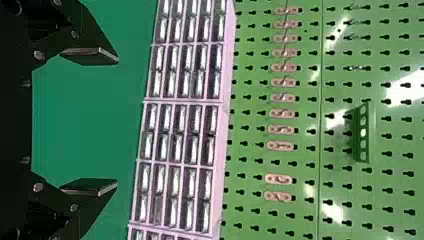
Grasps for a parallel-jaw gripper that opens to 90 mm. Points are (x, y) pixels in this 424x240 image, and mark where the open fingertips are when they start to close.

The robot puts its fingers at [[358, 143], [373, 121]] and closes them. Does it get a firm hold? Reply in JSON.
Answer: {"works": false, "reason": "slips"}

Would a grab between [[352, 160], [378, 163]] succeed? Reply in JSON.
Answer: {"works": false, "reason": "off_balance"}

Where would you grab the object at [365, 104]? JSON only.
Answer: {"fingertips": [[353, 125], [379, 139]]}

